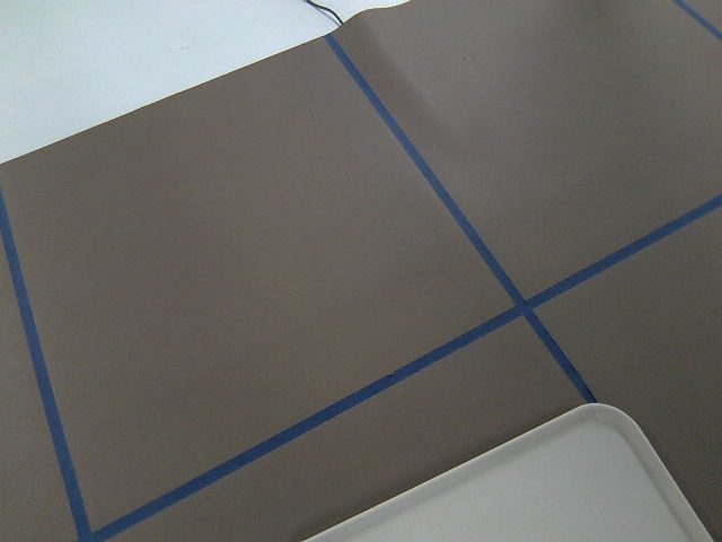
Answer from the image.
depth at the spot at pixel (557, 361):
18 inches
depth at the spot at pixel (357, 352):
18 inches
depth at the spot at pixel (669, 484):
16 inches
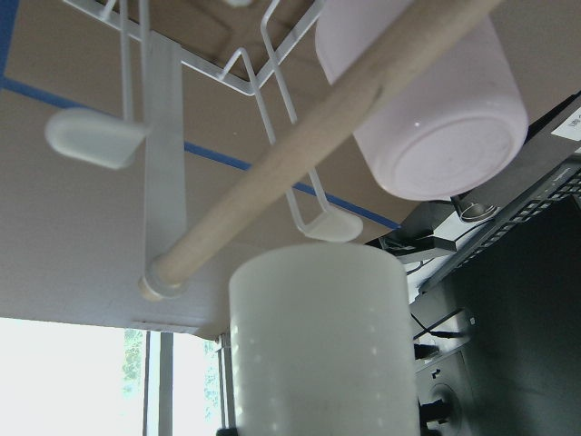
depth at the spot at pixel (534, 351):
18 inches
depth at the spot at pixel (499, 213):
28 inches
depth at the spot at pixel (320, 330):
5 inches
